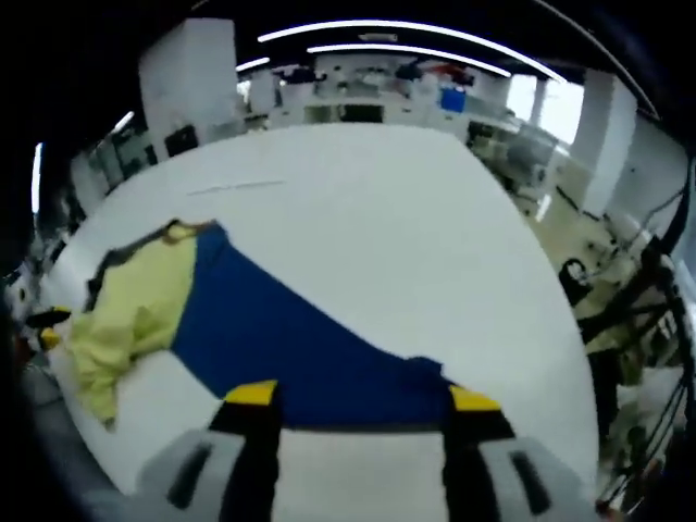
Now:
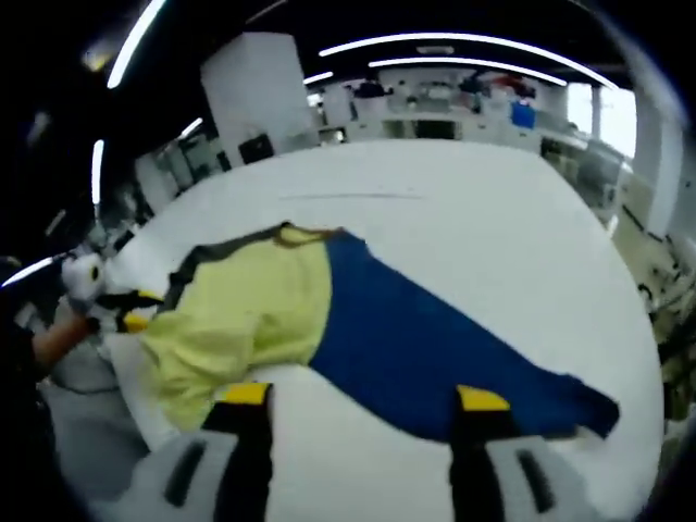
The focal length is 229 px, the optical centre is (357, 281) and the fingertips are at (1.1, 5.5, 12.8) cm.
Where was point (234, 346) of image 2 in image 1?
[120, 338]
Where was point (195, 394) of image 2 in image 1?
[101, 385]
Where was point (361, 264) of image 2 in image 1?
[220, 255]
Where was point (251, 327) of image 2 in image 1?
[130, 320]
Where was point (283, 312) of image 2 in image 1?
[154, 304]
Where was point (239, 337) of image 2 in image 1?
[123, 330]
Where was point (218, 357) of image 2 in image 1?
[111, 350]
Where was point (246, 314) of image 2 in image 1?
[129, 309]
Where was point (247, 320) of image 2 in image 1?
[128, 314]
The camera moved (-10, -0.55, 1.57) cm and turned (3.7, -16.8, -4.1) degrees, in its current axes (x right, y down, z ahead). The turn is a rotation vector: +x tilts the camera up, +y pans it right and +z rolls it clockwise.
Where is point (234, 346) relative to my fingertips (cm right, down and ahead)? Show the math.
In image 1: (120, 338)
Lens distortion: too large to triangulate
Depth ≈ 19.6 cm
Right of the camera ≈ -12.2 cm
Down from the camera ≈ 6.4 cm
Offset = (right, down, depth) − fingertips = (-12.2, 6.4, 19.6) − (1.1, 5.5, 12.8) = (-13.3, 0.9, 6.8) cm
Would the fingertips close on that exact spot? no
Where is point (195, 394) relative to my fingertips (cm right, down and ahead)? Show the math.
In image 1: (101, 385)
Lens distortion: too large to triangulate
Depth ≈ 17.2 cm
Right of the camera ≈ -16.8 cm
Down from the camera ≈ 11.8 cm
Offset = (right, down, depth) − fingertips = (-16.8, 11.8, 17.2) − (1.1, 5.5, 12.8) = (-17.9, 6.3, 4.4) cm
Would the fingertips close on that exact spot? no
